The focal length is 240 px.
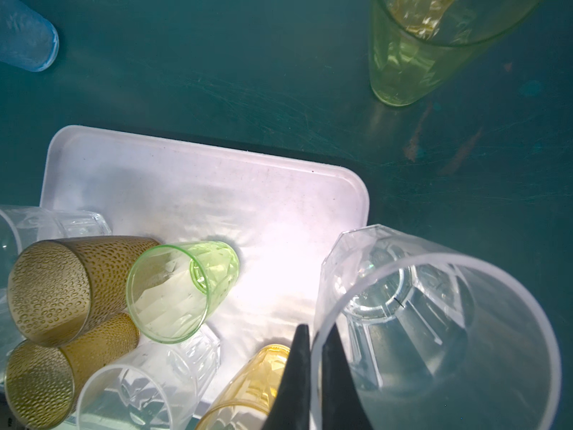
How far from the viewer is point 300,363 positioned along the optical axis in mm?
74

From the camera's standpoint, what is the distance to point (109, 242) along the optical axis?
0.23 m

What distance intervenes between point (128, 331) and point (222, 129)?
23.3 cm

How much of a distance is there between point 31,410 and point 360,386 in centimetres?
29.2

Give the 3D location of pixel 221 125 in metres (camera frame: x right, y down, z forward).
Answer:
(-0.072, -0.096, 0.275)

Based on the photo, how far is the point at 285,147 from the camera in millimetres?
259

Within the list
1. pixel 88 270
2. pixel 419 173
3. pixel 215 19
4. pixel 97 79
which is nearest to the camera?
pixel 88 270

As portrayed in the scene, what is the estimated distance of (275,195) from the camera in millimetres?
262

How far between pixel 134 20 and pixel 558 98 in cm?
46.6

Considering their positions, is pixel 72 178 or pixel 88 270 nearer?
pixel 88 270

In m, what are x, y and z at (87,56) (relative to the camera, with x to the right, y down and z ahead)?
(-0.247, -0.186, 0.313)

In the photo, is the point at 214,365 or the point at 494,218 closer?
the point at 494,218

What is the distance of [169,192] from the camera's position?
291 mm

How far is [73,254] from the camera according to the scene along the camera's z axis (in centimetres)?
20.1

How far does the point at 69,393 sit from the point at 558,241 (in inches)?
17.61

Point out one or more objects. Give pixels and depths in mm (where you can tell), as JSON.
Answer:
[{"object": "tall pale blue glass", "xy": [10, 33]}, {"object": "tall yellow-green glass", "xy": [408, 56]}, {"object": "pale lilac tray", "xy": [204, 194], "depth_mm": 281}, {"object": "clear faceted glass", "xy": [427, 316]}]

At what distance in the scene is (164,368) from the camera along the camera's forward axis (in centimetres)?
21.6

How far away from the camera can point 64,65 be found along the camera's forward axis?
32.1 cm
